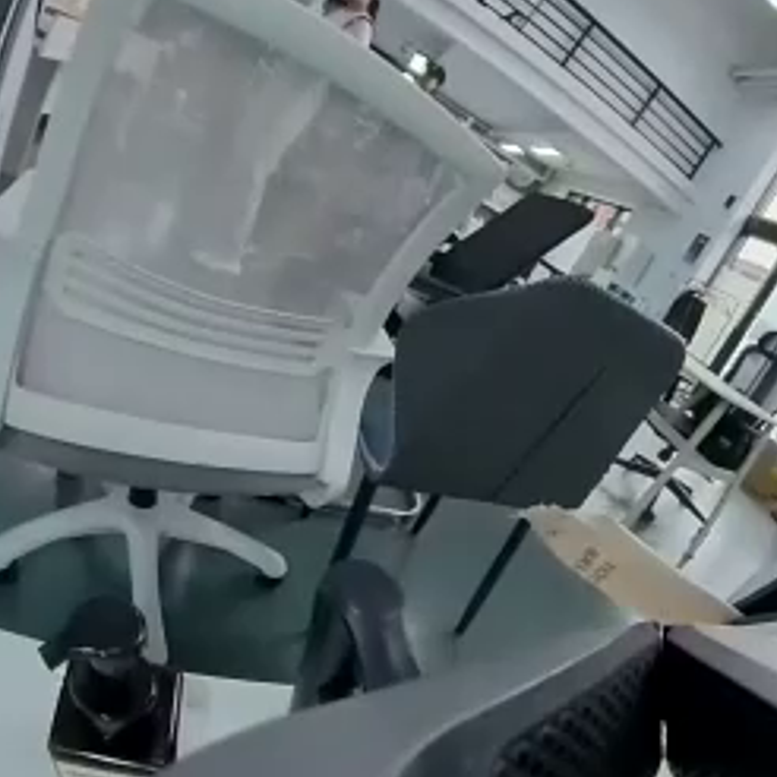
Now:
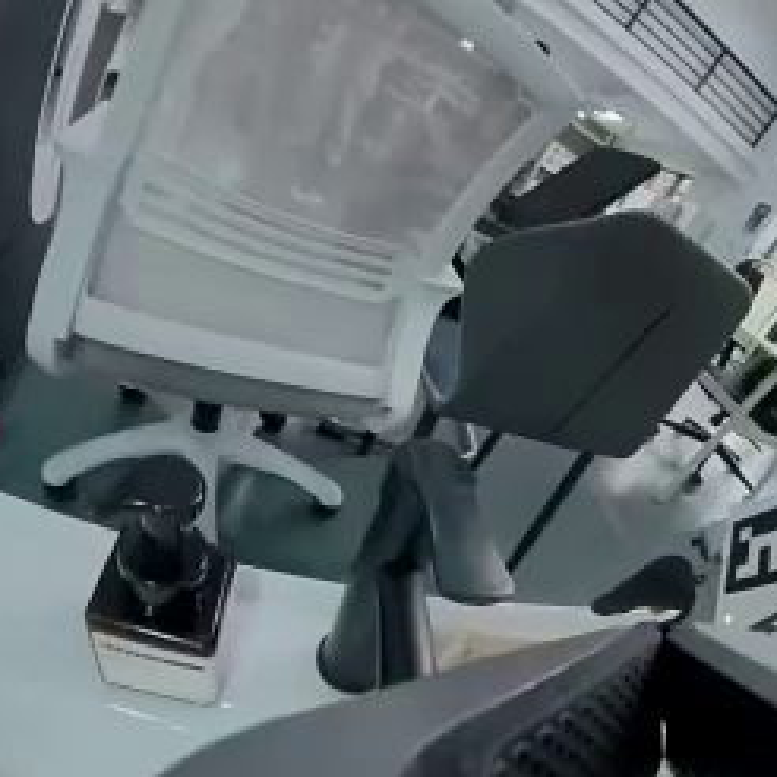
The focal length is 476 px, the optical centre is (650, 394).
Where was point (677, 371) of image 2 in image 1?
[615, 428]
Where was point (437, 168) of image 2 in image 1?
[364, 239]
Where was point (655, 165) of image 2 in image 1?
[591, 207]
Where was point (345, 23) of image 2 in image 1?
[267, 100]
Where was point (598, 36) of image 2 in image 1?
[535, 74]
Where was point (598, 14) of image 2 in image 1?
[534, 52]
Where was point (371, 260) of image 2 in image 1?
[300, 335]
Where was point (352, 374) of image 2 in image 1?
[285, 451]
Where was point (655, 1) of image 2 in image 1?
[590, 38]
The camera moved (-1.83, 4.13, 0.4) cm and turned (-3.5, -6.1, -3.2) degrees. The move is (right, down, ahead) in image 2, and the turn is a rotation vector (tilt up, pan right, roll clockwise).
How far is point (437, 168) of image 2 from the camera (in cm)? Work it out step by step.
Match in image 1: (364, 239)
Lens distortion: too large to triangulate
Depth by eye ~ 49.3 cm
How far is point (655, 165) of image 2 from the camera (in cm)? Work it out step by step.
Match in image 1: (591, 207)
Lens distortion: too large to triangulate
Depth by eye ~ 108.6 cm
